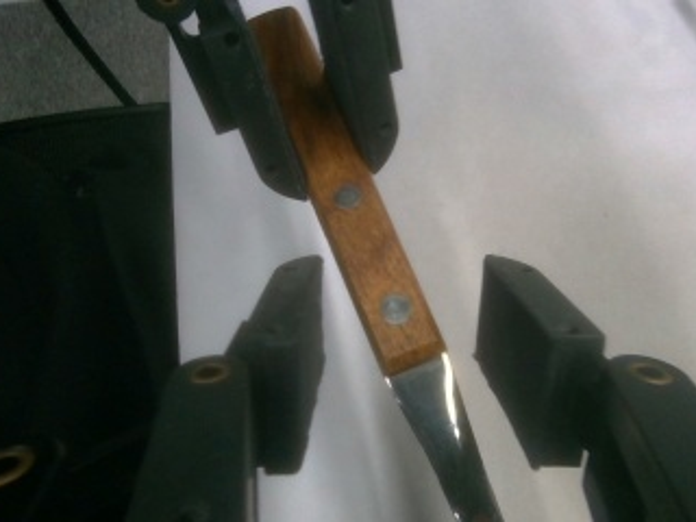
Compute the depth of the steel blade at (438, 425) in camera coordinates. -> about 8.5 cm
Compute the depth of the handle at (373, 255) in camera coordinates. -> about 9.3 cm
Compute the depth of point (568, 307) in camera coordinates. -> about 7.5 cm
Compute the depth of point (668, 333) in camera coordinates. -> about 14.3 cm
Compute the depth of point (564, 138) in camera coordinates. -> about 16.9 cm
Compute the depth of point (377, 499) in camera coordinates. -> about 12.6 cm
